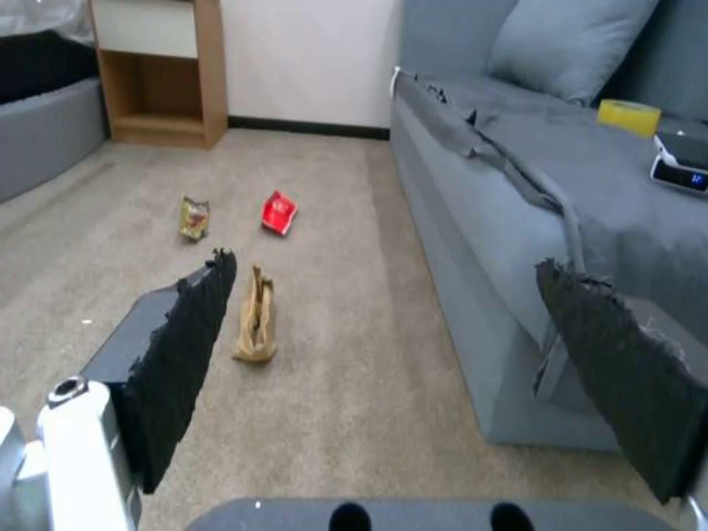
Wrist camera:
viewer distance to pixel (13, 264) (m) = 0.811
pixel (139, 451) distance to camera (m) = 0.068
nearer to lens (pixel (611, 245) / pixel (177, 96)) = pixel (611, 245)
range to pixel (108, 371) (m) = 0.067
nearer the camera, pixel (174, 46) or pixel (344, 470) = pixel (344, 470)
